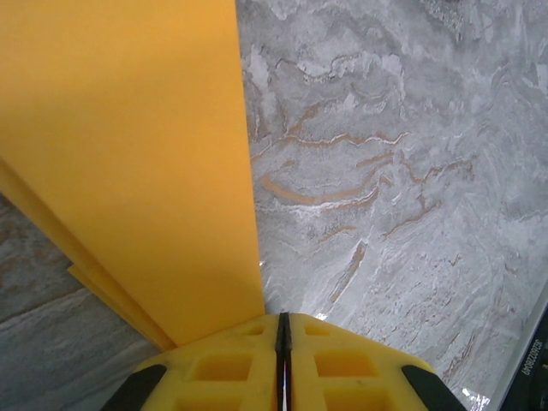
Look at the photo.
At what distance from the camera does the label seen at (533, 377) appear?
Approx. 11.7 inches
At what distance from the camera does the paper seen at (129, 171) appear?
Approx. 2.4 inches
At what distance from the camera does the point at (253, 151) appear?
Approx. 3.3 inches
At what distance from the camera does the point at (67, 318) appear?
Approx. 2.4 inches
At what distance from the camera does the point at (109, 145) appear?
Approx. 2.3 inches
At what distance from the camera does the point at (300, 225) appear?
Approx. 3.9 inches
